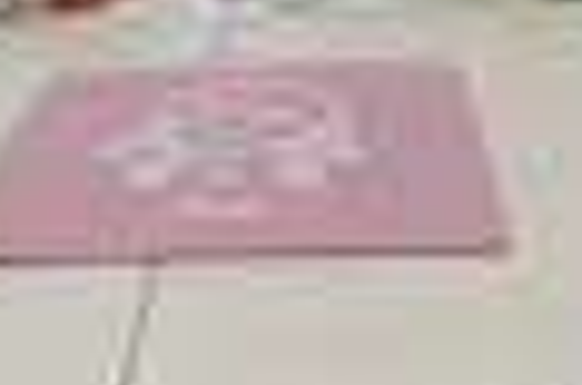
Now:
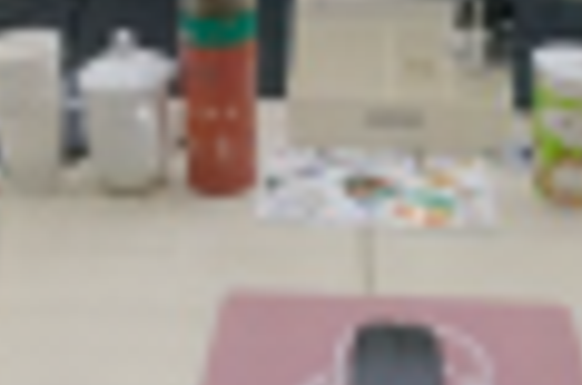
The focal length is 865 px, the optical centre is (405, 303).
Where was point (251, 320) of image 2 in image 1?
[71, 96]
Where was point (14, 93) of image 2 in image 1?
out of view
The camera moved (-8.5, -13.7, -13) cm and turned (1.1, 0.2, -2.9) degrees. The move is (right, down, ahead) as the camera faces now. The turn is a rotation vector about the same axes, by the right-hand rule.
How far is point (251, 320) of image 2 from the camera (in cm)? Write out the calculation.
Same point in image 1: (71, 96)
Lens distortion: too large to triangulate
Depth ≈ 61.5 cm
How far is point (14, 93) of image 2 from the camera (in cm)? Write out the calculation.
Same point in image 1: out of view, so can't triangulate
Depth ≈ 68.6 cm
